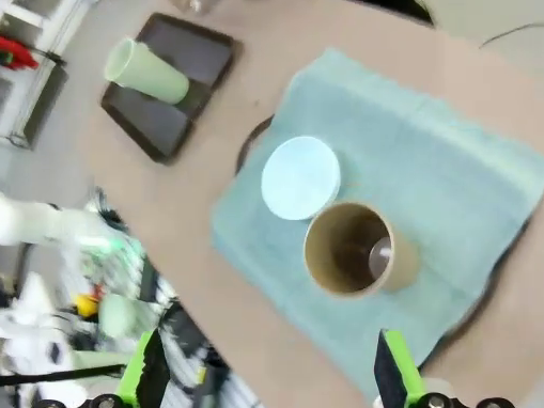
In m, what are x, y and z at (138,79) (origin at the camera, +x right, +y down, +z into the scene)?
(-0.244, -0.232, 0.662)

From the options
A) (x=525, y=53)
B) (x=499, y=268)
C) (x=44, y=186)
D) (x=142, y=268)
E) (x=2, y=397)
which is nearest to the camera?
(x=499, y=268)

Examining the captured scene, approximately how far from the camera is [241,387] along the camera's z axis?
72.1 centimetres

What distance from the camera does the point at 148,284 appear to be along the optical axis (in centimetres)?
90.5

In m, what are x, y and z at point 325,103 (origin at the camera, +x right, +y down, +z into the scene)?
(0.078, -0.148, 0.552)

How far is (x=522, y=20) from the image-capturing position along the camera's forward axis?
1.147m

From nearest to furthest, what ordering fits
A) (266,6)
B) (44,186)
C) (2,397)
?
(266,6), (2,397), (44,186)

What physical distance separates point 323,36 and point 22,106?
392.3 cm

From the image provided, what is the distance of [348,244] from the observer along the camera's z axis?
0.427m

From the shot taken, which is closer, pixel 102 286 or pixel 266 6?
pixel 266 6

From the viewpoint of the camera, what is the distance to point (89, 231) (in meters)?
0.978

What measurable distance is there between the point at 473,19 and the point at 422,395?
158.9cm

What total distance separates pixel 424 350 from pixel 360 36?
460mm

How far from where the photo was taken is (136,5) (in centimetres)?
276.7

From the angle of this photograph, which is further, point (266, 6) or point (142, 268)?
point (142, 268)

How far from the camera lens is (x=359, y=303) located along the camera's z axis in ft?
1.551

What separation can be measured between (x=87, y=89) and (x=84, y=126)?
7.478ft

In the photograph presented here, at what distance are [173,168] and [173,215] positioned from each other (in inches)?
3.70

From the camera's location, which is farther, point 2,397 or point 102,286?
point 2,397

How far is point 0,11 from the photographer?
8.828ft

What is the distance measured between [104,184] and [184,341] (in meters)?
0.412

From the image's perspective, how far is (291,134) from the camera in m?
0.577

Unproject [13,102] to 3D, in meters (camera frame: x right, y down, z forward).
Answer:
(-2.640, -1.093, 3.277)
